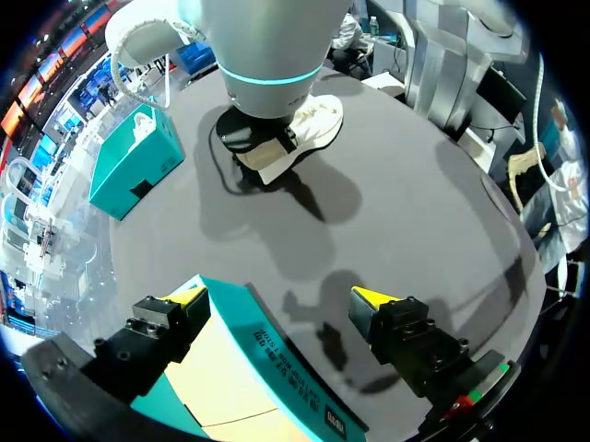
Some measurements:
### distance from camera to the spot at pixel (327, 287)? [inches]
11.6 in

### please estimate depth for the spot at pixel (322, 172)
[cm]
37.8 cm

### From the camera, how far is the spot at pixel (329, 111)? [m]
0.370 m

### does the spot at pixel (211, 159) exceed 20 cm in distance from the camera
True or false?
True

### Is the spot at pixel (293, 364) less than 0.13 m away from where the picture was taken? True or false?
False

